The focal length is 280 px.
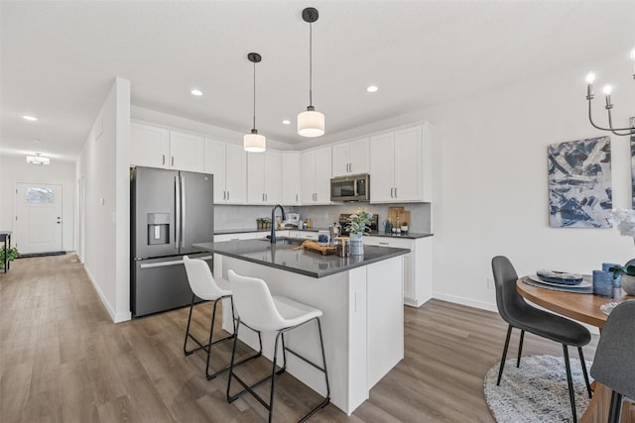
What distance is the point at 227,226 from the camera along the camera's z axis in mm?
4938

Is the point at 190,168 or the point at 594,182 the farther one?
the point at 190,168

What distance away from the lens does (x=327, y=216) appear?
530 cm

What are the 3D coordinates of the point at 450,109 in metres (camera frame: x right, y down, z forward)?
(1.79, -1.37, 3.72)

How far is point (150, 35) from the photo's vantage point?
2.31 metres

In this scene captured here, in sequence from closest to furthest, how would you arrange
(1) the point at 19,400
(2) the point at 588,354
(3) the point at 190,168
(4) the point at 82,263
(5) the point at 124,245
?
(1) the point at 19,400
(2) the point at 588,354
(5) the point at 124,245
(3) the point at 190,168
(4) the point at 82,263

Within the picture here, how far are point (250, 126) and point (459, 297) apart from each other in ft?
13.6

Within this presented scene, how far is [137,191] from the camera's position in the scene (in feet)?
10.4

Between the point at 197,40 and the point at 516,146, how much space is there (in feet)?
11.5

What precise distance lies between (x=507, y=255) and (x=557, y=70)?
2.05 metres

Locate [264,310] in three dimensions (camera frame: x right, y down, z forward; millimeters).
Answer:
(-291, 544, 1521)

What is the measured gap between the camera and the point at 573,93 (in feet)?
9.36

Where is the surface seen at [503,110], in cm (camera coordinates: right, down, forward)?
(220, -120, 329)

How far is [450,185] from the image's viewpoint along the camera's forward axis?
12.2 feet

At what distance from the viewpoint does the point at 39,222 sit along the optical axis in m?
7.52

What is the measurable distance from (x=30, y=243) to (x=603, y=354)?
10.8 m

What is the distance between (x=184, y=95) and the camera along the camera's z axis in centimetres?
353

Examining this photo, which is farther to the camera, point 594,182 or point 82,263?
point 82,263

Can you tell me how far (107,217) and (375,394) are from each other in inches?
142

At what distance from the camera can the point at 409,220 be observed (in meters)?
4.12

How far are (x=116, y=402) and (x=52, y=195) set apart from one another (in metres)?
8.69

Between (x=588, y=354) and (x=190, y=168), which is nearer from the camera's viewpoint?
(x=588, y=354)

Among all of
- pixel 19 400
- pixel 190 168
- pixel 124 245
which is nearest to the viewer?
pixel 19 400
